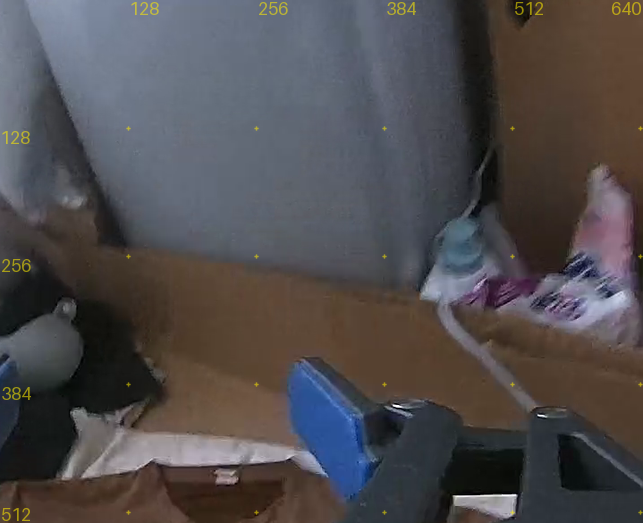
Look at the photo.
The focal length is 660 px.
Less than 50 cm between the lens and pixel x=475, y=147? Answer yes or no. No
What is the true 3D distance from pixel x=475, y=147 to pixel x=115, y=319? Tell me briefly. The straight-line distance between pixel x=475, y=147 and pixel x=115, y=319 is 62.6 cm.
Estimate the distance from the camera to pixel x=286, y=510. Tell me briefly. The picture puts pixel x=286, y=510 at a depth of 77.6 cm.
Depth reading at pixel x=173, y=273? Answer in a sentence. From the viewpoint of this photo, pixel x=173, y=273 is 92.5 cm away.
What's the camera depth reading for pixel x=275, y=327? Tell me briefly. Pixel x=275, y=327 sits 88.8 cm from the camera.
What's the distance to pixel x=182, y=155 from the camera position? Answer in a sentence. The estimated depth of pixel x=182, y=155 from the camera is 80.6 cm.
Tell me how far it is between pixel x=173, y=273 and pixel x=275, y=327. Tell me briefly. Going straight from pixel x=173, y=273 to pixel x=275, y=327 covers 17.0 cm.
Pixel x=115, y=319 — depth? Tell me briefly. The scene depth at pixel x=115, y=319 is 104.6 cm.
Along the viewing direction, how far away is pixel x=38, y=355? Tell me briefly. Pixel x=38, y=355 appears at a camera distance of 86.9 cm.
